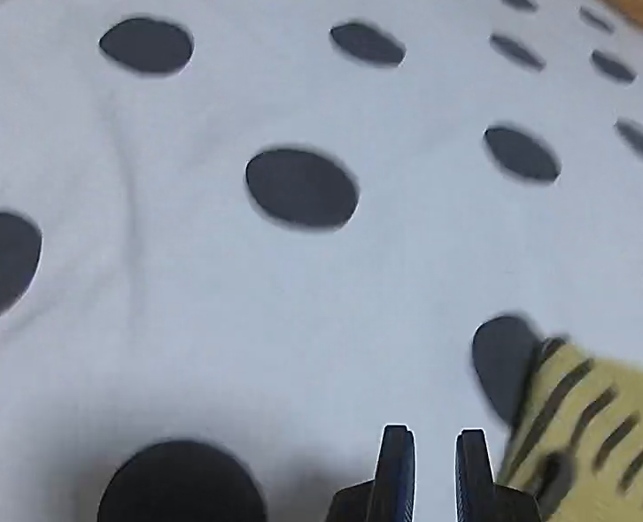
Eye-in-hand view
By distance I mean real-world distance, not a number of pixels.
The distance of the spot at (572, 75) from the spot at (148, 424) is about 433 millimetres.
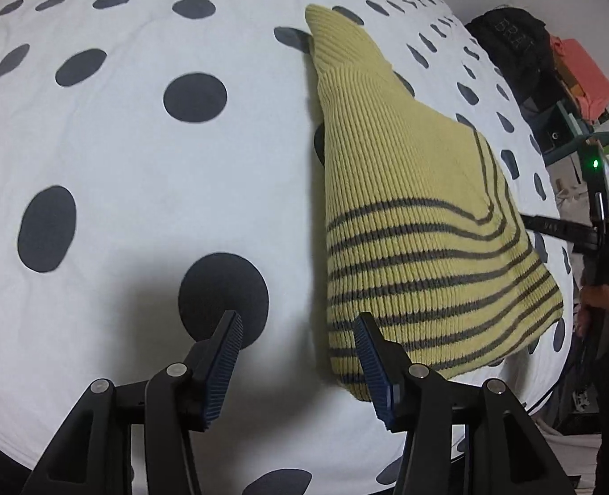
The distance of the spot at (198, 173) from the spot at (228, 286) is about 76 millimetres.
